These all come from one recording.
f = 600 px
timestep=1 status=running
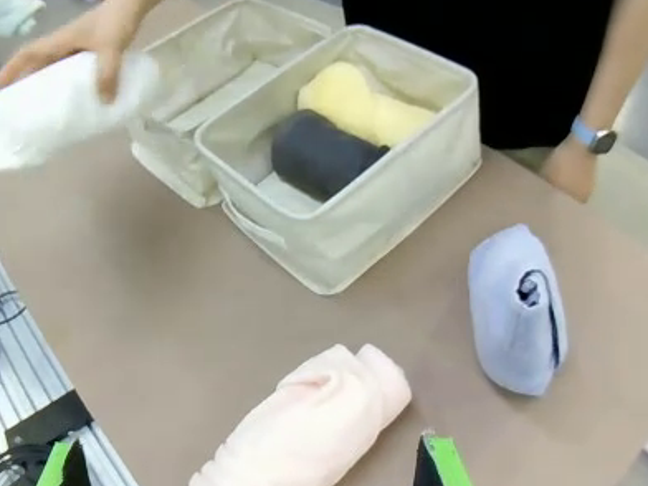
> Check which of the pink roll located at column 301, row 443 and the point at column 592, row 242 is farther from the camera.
The point at column 592, row 242
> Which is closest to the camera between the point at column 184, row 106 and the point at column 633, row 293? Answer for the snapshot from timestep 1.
The point at column 633, row 293
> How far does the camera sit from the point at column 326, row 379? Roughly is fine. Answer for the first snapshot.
0.53 metres
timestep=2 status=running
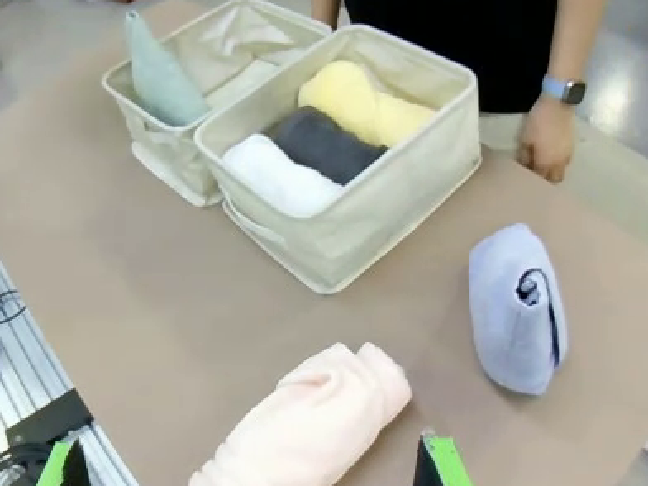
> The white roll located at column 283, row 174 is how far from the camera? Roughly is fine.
0.68 metres
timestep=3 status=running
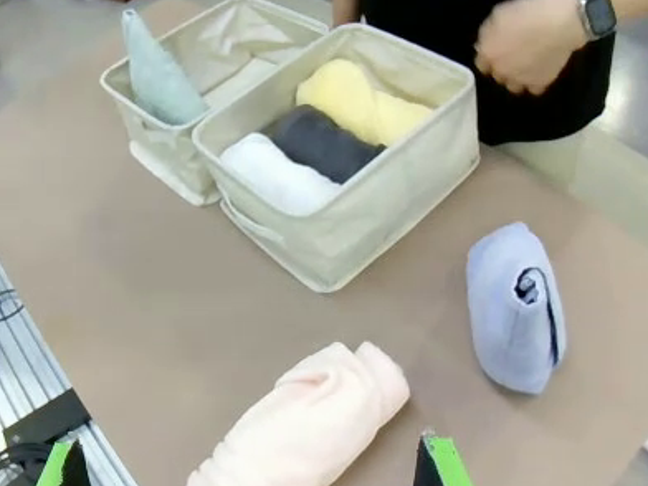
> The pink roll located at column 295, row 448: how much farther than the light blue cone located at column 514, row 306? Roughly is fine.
0.07 metres
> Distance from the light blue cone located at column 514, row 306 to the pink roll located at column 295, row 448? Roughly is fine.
0.22 metres
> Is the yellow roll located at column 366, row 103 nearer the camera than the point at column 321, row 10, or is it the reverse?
The yellow roll located at column 366, row 103
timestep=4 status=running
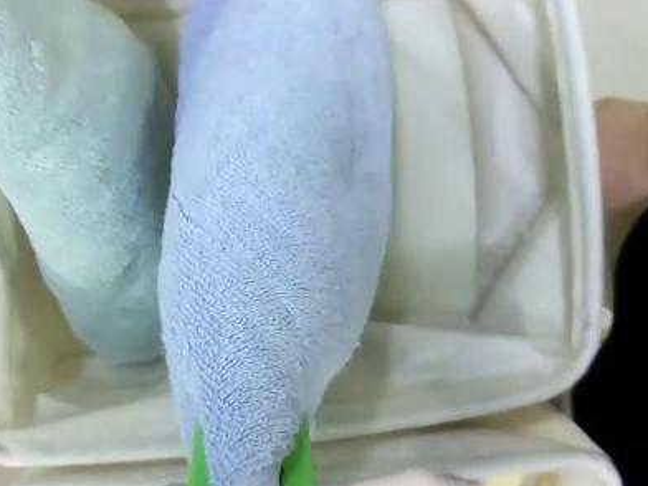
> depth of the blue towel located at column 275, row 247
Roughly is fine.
0.14 metres
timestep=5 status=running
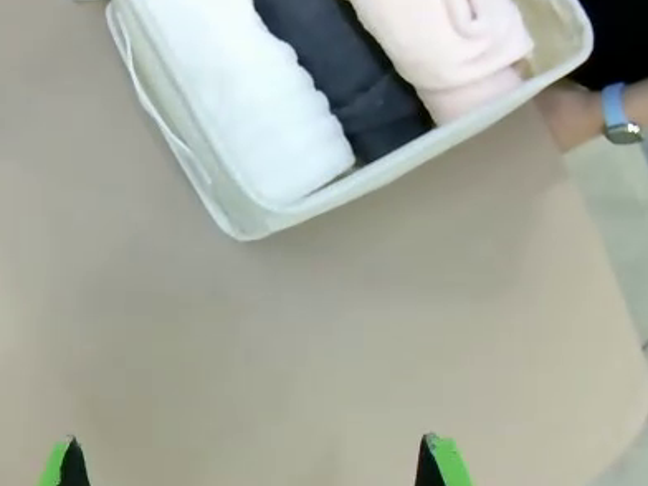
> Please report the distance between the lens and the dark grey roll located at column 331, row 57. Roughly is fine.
0.39 metres
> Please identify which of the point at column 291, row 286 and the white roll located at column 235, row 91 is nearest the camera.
The white roll located at column 235, row 91
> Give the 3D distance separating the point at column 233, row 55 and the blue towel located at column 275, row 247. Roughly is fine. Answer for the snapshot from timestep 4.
0.06 metres
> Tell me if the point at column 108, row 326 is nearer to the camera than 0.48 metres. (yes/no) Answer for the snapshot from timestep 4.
Yes
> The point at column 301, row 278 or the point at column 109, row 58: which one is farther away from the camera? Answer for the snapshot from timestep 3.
The point at column 109, row 58
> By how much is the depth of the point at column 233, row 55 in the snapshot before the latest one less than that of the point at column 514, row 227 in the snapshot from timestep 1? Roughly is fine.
0.46 metres
